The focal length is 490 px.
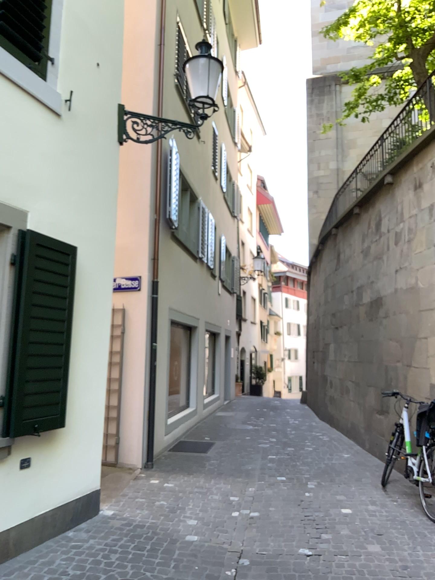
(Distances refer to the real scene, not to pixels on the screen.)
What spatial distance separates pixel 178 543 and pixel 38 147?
11.2 ft

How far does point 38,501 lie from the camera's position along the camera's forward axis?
3.85m

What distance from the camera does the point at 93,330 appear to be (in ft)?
15.1

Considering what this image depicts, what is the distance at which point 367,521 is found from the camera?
4441mm

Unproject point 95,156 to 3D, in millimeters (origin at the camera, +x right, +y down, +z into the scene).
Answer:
(-1213, -1299, 4797)

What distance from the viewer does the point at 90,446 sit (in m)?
4.56

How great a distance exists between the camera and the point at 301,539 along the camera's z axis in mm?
4094

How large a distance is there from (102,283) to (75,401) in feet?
3.78

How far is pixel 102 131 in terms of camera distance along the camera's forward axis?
16.3 ft

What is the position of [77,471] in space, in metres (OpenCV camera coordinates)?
(-1.26, 1.63, 4.33)

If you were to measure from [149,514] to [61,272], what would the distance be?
8.00ft

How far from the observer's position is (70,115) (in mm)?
4344

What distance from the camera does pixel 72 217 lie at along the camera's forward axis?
4.36 m

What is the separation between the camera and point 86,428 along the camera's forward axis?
14.8 feet

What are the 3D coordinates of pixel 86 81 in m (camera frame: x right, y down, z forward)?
(-1.25, -1.95, 4.59)

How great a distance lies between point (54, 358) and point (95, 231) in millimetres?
1386
